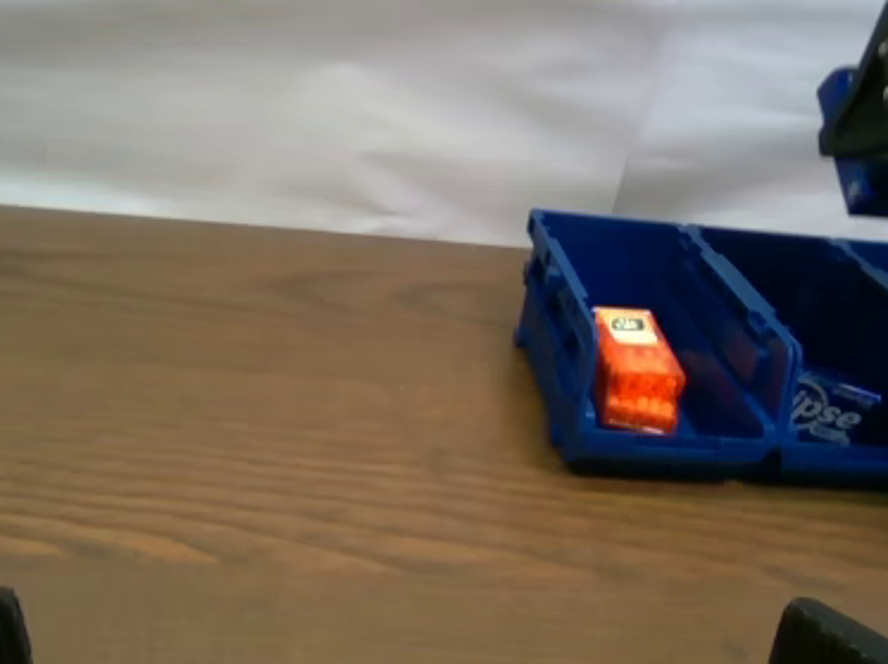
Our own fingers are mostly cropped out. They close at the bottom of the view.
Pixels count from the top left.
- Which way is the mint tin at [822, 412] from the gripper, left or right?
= right
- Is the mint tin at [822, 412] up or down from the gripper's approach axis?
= down
